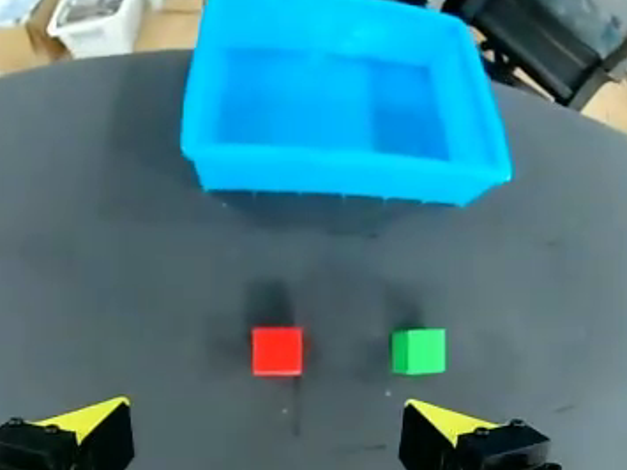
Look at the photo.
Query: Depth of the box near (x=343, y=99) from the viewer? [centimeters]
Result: approx. 30.1 cm
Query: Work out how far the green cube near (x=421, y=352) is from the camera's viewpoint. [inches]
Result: approx. 9.2 in
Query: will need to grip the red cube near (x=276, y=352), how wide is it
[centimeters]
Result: approx. 3.2 cm
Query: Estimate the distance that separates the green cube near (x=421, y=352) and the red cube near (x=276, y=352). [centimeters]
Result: approx. 9.9 cm
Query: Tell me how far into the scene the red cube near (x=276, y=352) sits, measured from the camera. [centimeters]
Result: approx. 23.1 cm
